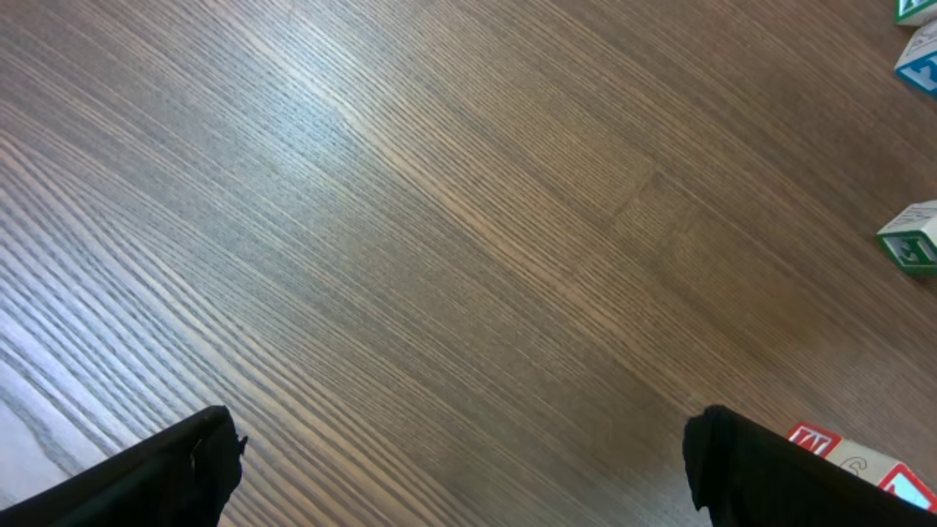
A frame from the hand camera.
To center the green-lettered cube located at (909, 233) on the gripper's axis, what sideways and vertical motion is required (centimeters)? Move 25.2 centimetres right and 3.1 centimetres down.
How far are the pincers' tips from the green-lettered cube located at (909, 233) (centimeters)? 31.2 centimetres from the fingertips.
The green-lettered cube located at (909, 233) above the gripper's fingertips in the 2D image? Yes.
